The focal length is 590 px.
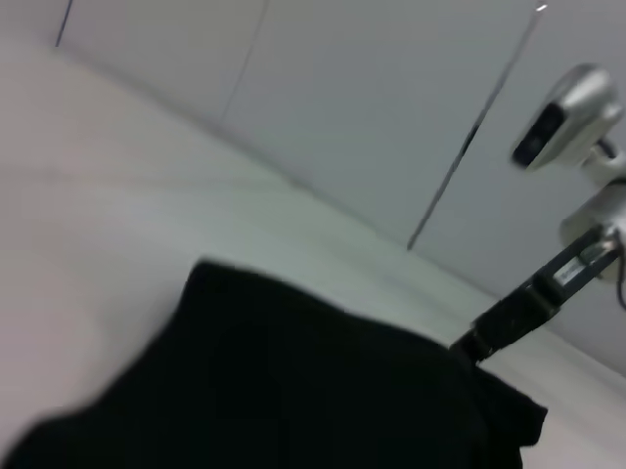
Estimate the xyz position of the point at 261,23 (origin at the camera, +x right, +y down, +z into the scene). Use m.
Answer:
(-0.071, -0.342, 0.952)

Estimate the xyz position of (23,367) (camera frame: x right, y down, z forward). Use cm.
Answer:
(-12.6, 5.8, 26.9)

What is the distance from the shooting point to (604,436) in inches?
20.66

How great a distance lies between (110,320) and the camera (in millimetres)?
336

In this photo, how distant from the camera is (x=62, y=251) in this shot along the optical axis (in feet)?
1.276

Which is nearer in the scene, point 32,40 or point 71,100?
point 71,100

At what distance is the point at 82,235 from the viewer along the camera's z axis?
425 mm

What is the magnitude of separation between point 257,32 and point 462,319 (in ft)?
1.881

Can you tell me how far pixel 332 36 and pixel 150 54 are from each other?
13.73 inches

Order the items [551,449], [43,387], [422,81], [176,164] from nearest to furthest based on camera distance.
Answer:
[43,387], [551,449], [176,164], [422,81]

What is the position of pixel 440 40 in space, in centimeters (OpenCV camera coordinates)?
(18.5, -27.3, 82.7)

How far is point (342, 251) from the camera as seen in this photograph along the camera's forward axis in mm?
695

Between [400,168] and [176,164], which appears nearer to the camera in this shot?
[176,164]

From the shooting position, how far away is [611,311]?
0.758m

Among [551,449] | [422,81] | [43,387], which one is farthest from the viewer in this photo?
[422,81]

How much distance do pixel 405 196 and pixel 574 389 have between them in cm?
35.5

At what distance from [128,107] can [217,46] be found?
0.192m

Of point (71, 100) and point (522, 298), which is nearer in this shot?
point (522, 298)

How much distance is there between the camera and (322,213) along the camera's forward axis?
832 millimetres

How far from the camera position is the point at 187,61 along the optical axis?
1.021 meters

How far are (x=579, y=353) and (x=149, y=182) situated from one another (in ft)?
1.833

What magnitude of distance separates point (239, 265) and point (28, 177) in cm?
18.2

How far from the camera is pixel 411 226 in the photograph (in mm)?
861
